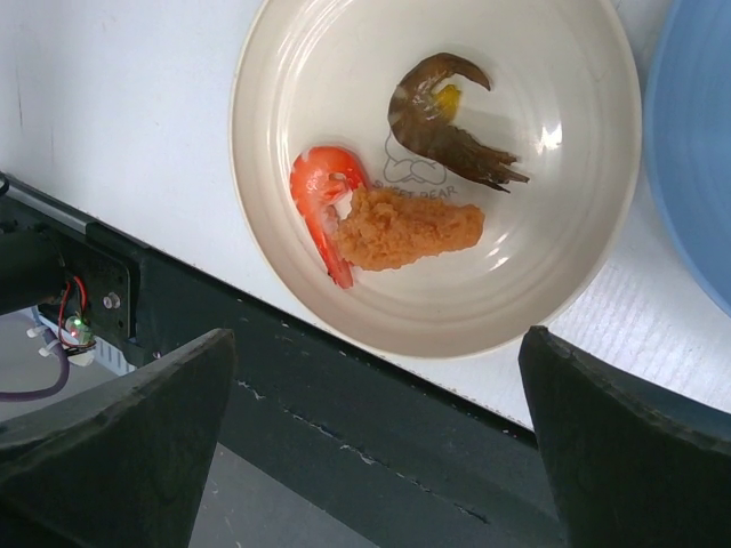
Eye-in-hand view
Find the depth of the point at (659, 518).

around 2.9 in

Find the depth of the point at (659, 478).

around 2.9 in

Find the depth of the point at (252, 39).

around 9.7 in

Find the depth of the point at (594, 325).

around 8.9 in

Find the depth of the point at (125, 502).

around 3.4 in

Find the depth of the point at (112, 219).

around 15.1 in

